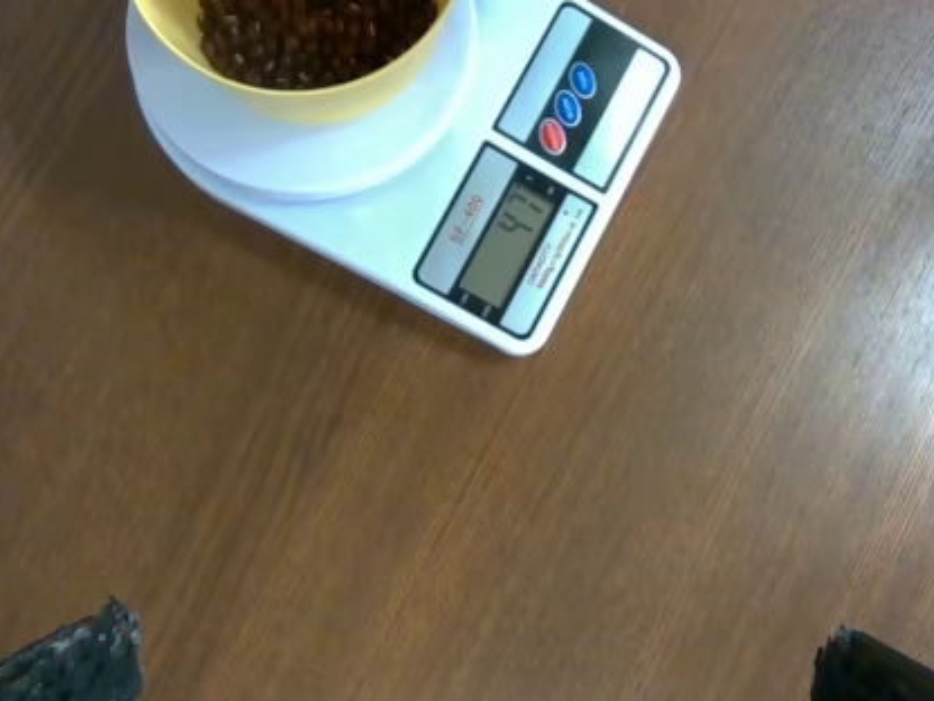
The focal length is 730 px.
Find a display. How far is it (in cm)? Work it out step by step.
Location: (515, 232)
Edge pixels: (480, 297), (534, 194)
Size in pixels = sqrt((534 - 480)^2 + (297 - 194)^2) = 116 px
True size ≈ 5.0 cm
Distance = focal length * true size / size in pixels = 730 * 5.0 / 116 = 31.5 cm
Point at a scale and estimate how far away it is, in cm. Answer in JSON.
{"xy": [454, 194], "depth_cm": 30.5}
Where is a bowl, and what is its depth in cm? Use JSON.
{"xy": [331, 104], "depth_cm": 25.5}
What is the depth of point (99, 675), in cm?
8.6
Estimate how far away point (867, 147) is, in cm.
33.5
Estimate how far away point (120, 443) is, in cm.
31.3
